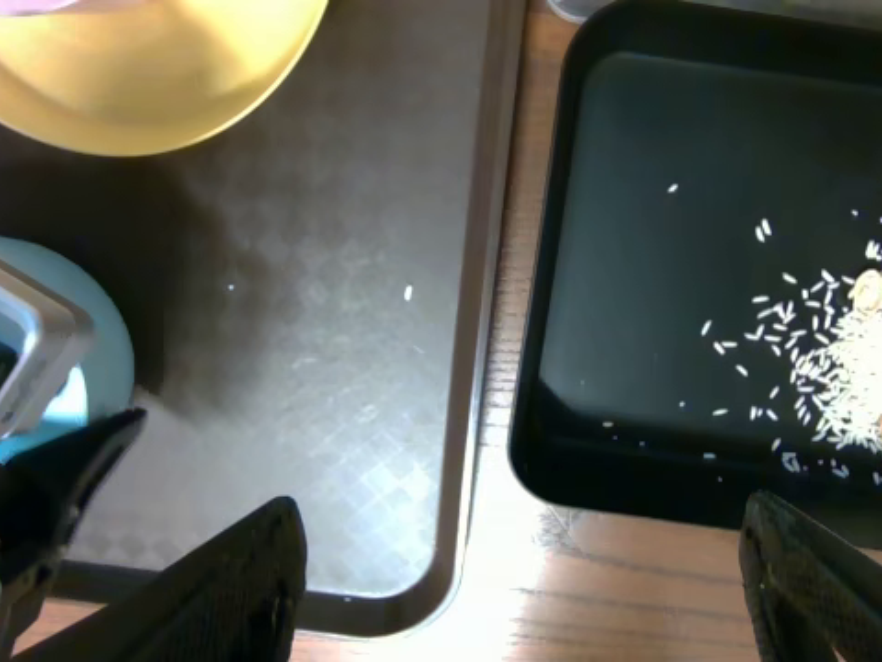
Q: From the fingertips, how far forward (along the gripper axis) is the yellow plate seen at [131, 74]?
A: 18.7 centimetres
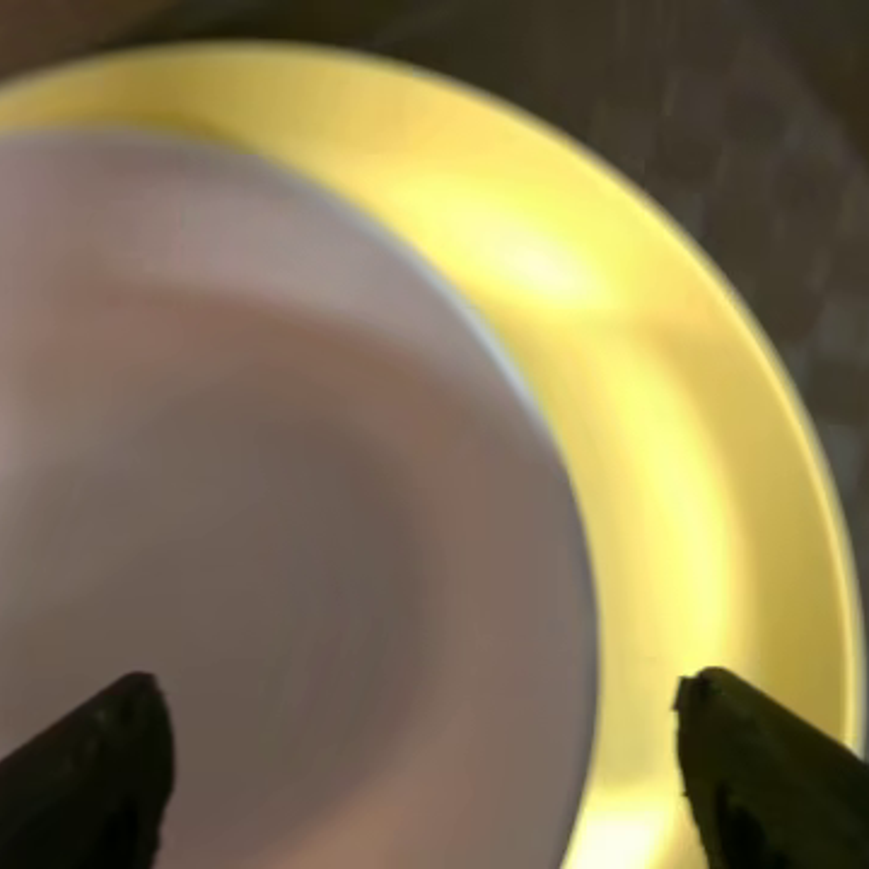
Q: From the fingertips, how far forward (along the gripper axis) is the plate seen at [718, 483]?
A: 4.4 centimetres
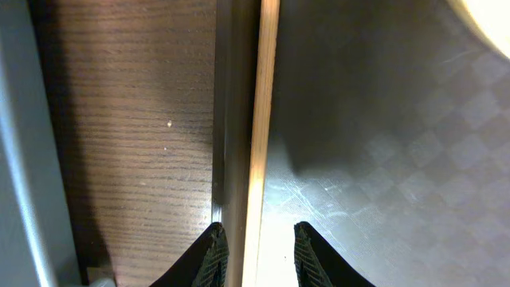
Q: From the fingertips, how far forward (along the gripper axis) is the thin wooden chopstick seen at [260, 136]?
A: 2.8 centimetres
